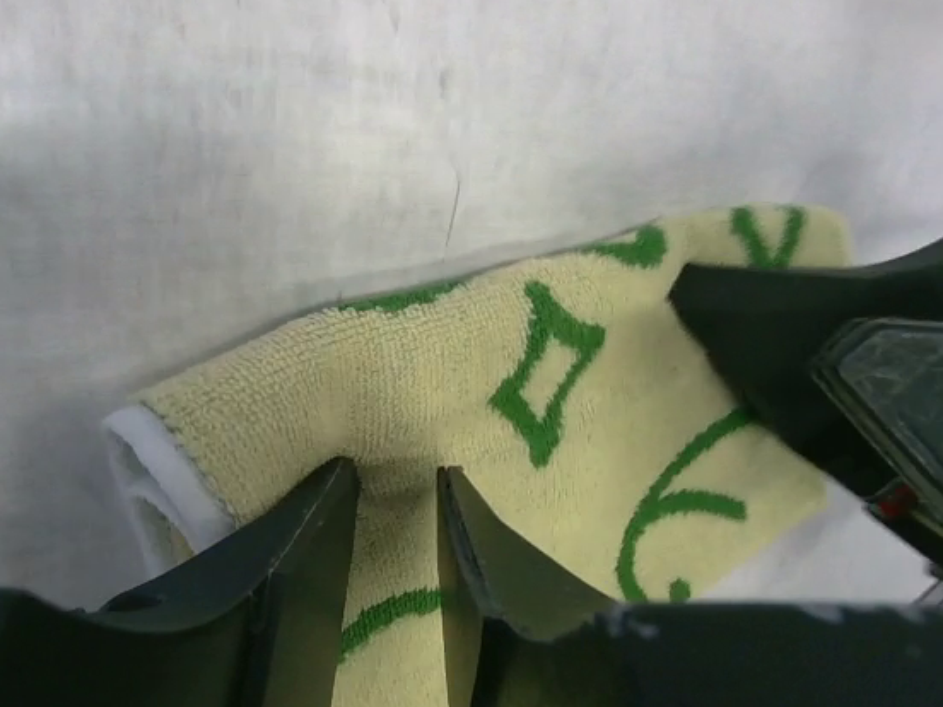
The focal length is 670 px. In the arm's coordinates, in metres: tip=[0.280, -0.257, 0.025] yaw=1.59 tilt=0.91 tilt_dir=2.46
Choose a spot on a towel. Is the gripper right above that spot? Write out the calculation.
Towel: at (547, 374)
Where the gripper would land: (389, 477)
Error right in the image ≈ 0.050 m
Error up in the image ≈ 0.017 m
Image right, in the arm's axes = (cos(yaw), sin(yaw)) = (cos(1.59), sin(1.59)) = (-0.019, 1.000)
Image up, in the arm's axes = (-sin(yaw), cos(yaw)) = (-1.000, -0.019)
Move = error right * image right + error up * image up = 0.050 * (-0.019, 1.000) + 0.017 * (-1.000, -0.019) = (-0.018, 0.050) m
Goal = tip + move = (0.280, -0.257) + (-0.018, 0.050) = (0.262, -0.207) m
Distance to move = sqrt((-0.018)^2 + 0.050^2) = 0.053 m
Lined up (within 0.02 m)? 0.053 >= 0.02, so no
